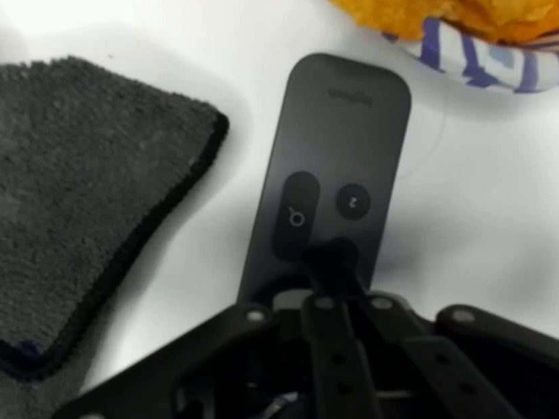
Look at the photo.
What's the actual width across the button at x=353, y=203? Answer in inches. Roughly 0.5 in.
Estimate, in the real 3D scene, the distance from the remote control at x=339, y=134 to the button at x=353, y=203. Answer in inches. Approximately 1.0 in.
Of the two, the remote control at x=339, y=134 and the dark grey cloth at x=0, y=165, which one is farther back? The remote control is more distant.
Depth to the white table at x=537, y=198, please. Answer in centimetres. That's 18.9 cm.
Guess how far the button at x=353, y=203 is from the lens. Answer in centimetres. About 18.2 cm.
